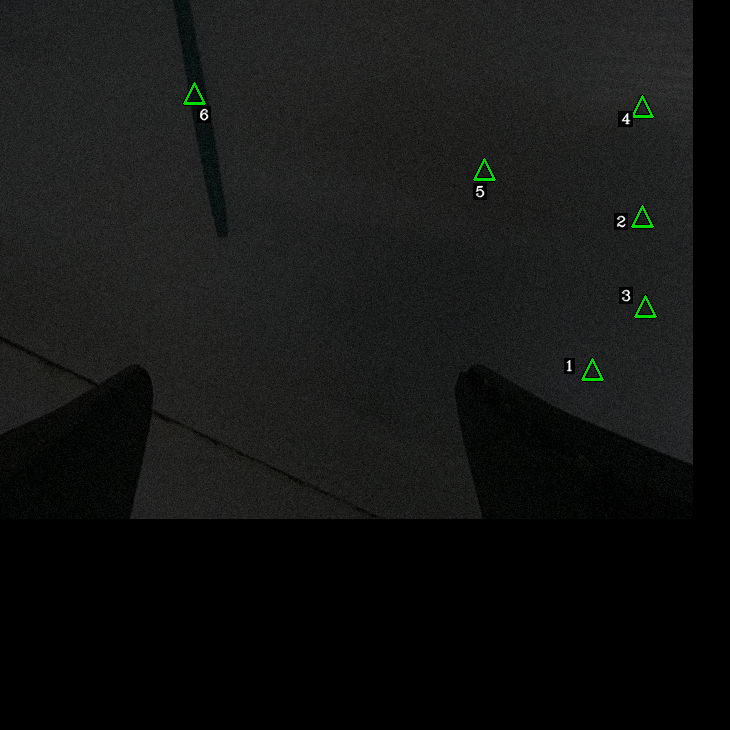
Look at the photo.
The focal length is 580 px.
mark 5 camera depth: 0.233 meters
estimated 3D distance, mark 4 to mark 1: 0.099 meters
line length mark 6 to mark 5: 0.144 meters
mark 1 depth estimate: 0.230 meters
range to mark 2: 0.213 meters
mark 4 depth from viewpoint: 0.207 meters
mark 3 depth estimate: 0.218 meters
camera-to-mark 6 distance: 0.281 meters
